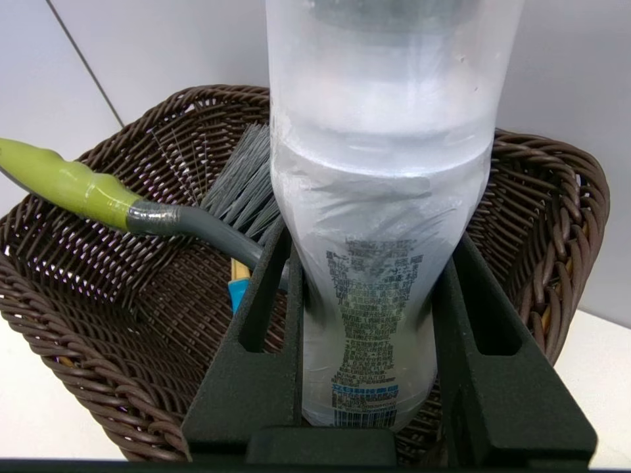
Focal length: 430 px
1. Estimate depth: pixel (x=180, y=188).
Close to 0.342 m.
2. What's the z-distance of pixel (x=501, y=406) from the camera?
Pixel (x=501, y=406) sits about 0.063 m away.
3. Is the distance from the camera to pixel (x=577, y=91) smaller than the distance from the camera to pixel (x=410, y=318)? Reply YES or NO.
NO
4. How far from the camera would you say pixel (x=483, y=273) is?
That's 0.091 m.
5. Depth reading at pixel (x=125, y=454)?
That's 0.138 m.
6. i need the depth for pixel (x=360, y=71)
It's 0.068 m away.
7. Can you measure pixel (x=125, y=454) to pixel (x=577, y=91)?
They're about 0.218 m apart.
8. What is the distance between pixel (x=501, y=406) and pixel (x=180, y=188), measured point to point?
Roughly 0.316 m in a straight line.
